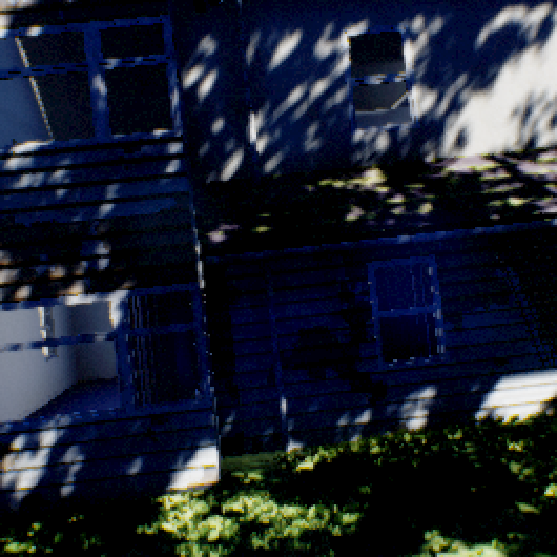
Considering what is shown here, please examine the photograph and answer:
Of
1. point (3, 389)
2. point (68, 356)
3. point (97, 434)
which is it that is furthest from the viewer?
point (68, 356)

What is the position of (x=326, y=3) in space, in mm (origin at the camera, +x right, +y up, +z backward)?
(722, 4141, -9881)

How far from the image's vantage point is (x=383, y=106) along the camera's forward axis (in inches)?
785

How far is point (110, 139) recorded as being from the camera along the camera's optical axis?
339 inches

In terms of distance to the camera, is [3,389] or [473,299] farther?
[3,389]

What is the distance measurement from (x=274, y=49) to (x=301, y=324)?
13.5 ft

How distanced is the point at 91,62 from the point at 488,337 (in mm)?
6822

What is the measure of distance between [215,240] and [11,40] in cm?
1099

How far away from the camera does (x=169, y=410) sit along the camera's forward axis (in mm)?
8693

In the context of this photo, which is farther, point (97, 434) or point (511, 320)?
point (511, 320)

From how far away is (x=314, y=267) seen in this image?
9920 mm

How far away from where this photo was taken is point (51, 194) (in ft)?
28.1

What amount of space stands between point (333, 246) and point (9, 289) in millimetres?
4147

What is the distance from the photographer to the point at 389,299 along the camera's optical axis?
404 inches

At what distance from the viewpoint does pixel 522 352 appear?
1010 cm

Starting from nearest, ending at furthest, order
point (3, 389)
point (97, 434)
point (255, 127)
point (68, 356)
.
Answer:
point (97, 434)
point (255, 127)
point (3, 389)
point (68, 356)

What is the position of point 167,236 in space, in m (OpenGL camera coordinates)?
(-1.44, 0.56, -8.66)

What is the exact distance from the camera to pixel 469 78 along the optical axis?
10007mm

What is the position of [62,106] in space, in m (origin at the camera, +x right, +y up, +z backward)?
(-6.11, 4.88, -18.71)

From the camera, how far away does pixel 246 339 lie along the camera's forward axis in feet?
32.4

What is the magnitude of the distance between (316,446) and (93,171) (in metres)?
5.04

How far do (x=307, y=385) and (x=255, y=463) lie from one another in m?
1.32

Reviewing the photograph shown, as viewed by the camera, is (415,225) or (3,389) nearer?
(415,225)
